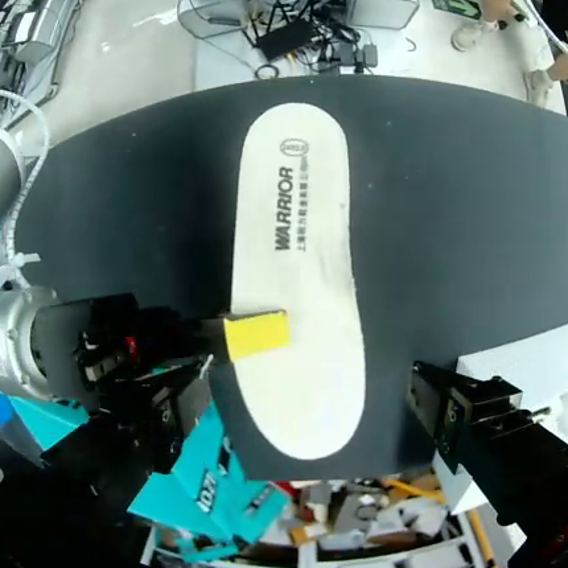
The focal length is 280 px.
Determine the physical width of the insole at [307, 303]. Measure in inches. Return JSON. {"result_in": 2.9}
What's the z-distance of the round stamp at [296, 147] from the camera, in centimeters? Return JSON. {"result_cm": 15.9}
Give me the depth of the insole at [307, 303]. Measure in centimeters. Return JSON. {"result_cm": 16.7}
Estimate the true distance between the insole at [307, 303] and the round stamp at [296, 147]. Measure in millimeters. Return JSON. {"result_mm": 95}
